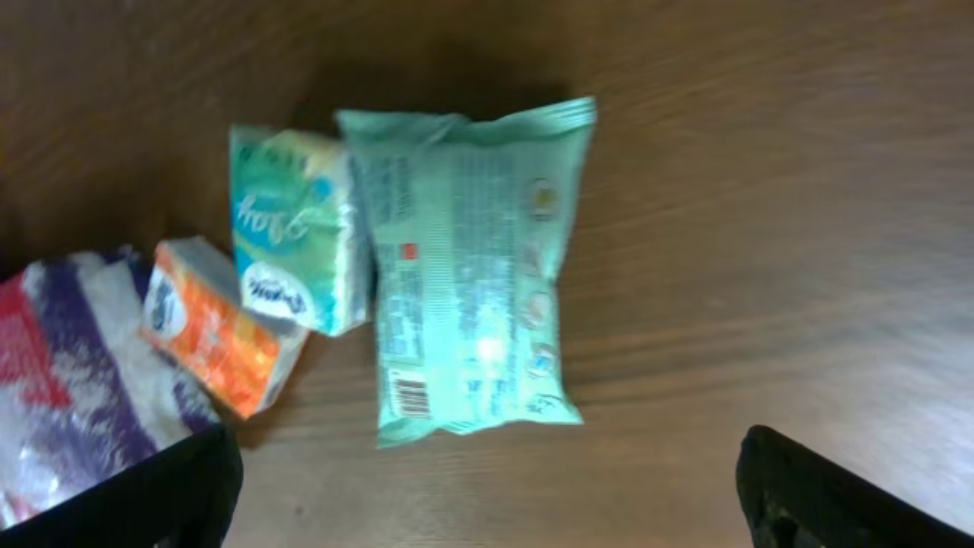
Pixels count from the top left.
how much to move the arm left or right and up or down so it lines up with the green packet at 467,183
0.5 centimetres to the left and 3.3 centimetres up.
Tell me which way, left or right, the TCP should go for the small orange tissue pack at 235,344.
Left for the small orange tissue pack at 235,344.
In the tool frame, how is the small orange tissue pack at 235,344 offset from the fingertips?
The gripper should go 10.8 centimetres to the left, 4.6 centimetres down and 10.9 centimetres forward.
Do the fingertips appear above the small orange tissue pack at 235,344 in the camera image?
No.
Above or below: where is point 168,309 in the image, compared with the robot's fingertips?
Point 168,309 appears above the robot's fingertips in the image.
